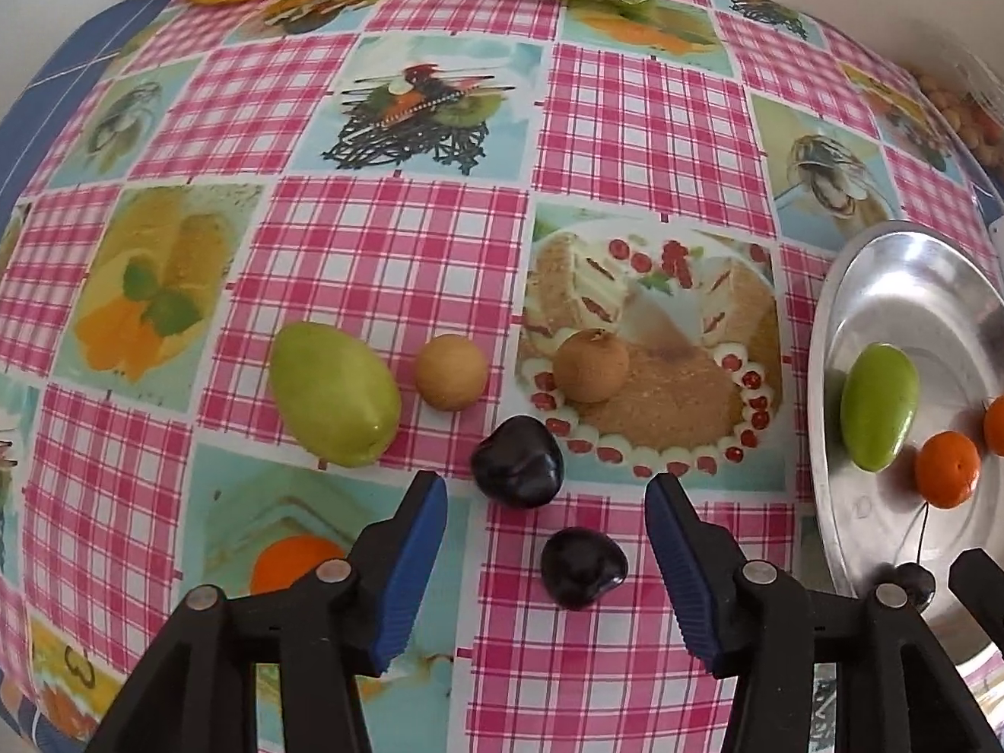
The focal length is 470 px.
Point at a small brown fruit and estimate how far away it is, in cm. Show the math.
Location: (594, 360)
Edges: (553, 366), (629, 366)
Size in the image = 629 - 553 = 76 px
Physical size ≈ 2.6 cm
Distance from the camera = focal length · physical size / size in the image = 470 · 2.6 / 76 = 16.1 cm
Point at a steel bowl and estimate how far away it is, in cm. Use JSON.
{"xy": [903, 287], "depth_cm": 20.0}
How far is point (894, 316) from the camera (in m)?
0.199
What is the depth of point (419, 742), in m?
0.121
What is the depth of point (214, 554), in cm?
13.4
